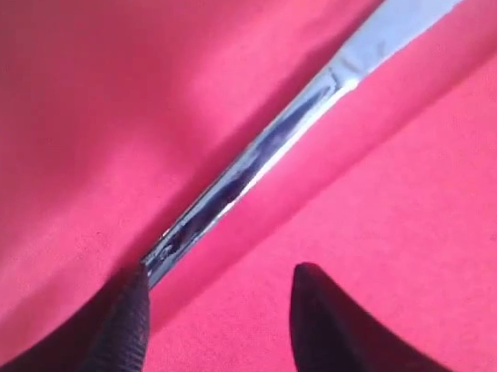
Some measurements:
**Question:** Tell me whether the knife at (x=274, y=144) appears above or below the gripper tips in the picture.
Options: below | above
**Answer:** above

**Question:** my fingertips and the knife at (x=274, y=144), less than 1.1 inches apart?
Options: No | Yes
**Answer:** No

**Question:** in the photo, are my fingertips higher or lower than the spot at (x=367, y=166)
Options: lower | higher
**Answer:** lower

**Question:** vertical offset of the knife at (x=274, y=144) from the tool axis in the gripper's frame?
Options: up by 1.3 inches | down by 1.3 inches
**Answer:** up by 1.3 inches

